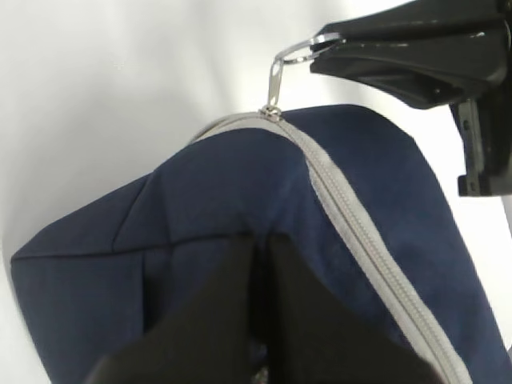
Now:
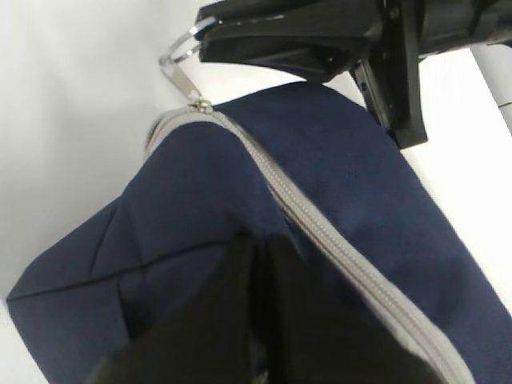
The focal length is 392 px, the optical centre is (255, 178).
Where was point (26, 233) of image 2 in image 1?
[37, 194]
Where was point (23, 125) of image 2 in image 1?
[55, 87]
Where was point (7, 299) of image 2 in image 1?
[12, 258]
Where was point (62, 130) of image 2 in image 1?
[91, 99]
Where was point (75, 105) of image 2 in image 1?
[108, 77]
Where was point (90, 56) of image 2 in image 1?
[130, 33]
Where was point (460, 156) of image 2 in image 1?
[451, 200]
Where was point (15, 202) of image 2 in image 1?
[33, 161]
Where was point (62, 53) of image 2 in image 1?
[105, 24]
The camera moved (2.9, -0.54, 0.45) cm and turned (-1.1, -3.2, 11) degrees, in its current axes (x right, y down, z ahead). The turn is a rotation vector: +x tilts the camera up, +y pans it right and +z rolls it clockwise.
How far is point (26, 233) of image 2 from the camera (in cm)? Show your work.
Same point in image 1: (37, 194)
Lens distortion: small
Without the rotation = (37, 194) rotated by (1.1, 3.2, -11) degrees = (71, 224)
Disparity in x = 71 − 26 = 45 px
Pixels from centre = 71 − 255 = -184 px
Depth = (focal length × move right − pixels from centre × move ahead) ÷ disparity = (392 × 2.9 − (-184) × 0.45) ÷ 45 = (1136.8 − (-82.8)) ÷ 45 = 1219.6 ÷ 45 = 27.1 cm
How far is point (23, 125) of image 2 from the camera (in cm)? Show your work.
Same point in image 1: (55, 87)
Lens distortion: small
Without the rotation = (55, 87) rotated by (1.1, 3.2, -11) degrees = (67, 119)
Disparity in x = 67 − 23 = 44 px
Pixels from centre = 67 − 255 = -188 px
Depth = (focal length × move right − pixels from centre × move ahead) ÷ disparity = (392 × 2.9 − (-188) × 0.45) ÷ 44 = (1136.8 − (-84.6)) ÷ 44 = 1221.4 ÷ 44 = 27.8 cm
